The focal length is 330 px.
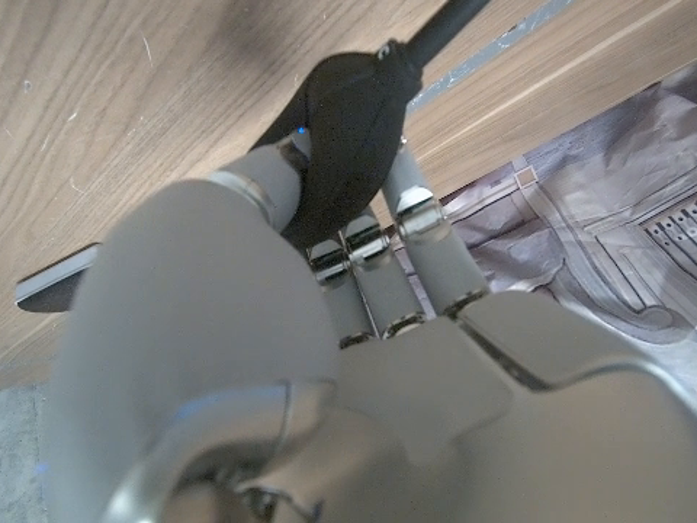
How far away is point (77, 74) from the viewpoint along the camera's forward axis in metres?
0.17

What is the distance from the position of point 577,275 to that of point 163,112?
0.49 m

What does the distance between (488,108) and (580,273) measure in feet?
0.80

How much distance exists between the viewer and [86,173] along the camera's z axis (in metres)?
0.23

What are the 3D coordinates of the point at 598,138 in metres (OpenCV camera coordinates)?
(0.357, -0.161, 0.486)

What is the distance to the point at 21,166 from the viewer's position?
7.92 inches

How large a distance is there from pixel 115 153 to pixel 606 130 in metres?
0.59

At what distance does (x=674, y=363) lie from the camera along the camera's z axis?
37.6 centimetres

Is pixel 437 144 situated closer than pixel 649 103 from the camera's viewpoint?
Yes

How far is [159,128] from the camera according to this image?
21.4 cm

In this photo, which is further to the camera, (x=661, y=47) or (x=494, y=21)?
(x=661, y=47)

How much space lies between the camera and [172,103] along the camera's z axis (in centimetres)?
20.2

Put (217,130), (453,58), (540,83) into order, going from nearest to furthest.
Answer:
1. (217,130)
2. (453,58)
3. (540,83)

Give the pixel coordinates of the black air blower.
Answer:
(349, 124)

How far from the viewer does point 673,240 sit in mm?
422

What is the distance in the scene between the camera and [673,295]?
39.5 centimetres

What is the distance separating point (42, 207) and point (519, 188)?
56.5 cm

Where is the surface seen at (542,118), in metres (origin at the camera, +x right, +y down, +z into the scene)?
(0.233, -0.158, 0.407)
